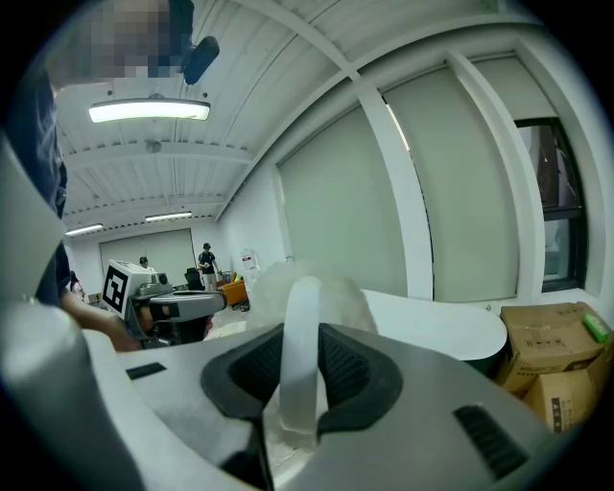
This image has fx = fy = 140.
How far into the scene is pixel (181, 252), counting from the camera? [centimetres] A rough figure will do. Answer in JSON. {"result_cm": 364}
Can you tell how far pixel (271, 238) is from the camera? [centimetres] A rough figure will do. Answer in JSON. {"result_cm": 224}
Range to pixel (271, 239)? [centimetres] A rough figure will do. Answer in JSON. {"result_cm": 225}
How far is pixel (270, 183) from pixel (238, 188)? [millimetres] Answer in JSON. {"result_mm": 1332}
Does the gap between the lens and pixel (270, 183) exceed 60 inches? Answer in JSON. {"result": true}
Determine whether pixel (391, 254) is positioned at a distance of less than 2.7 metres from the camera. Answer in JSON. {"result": true}
